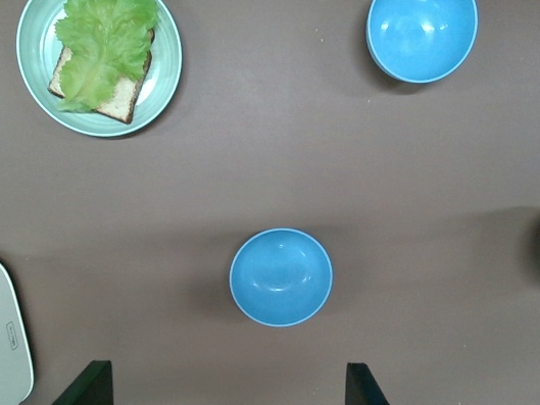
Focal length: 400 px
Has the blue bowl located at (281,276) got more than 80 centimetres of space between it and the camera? no
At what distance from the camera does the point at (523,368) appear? ~60.7 centimetres
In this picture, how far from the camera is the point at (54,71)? ~48.9 centimetres
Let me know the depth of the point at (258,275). ~55.0 centimetres
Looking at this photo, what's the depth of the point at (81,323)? ~54.9 centimetres
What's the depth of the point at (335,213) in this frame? ~55.4 centimetres
